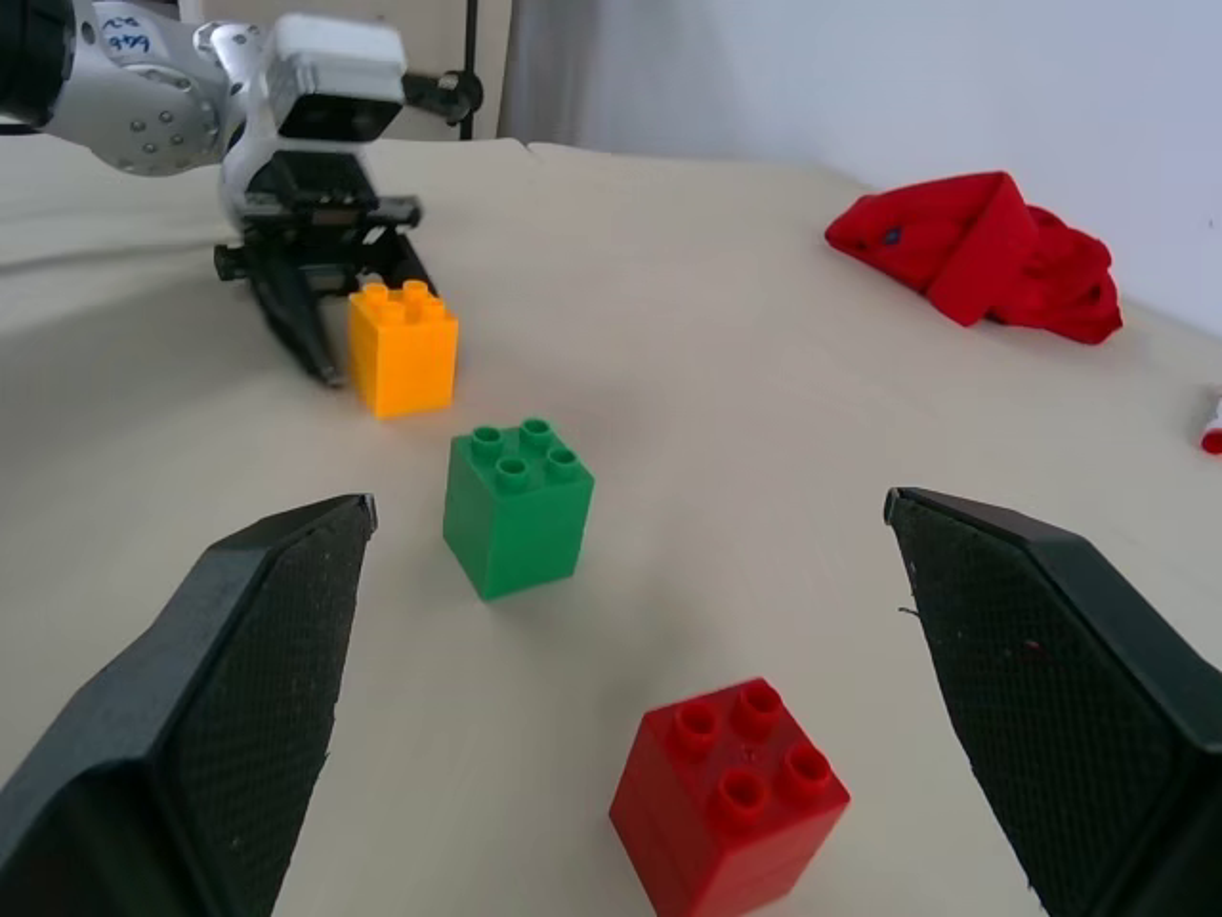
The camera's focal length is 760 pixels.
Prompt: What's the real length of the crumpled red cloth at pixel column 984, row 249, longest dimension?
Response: 7.6 in

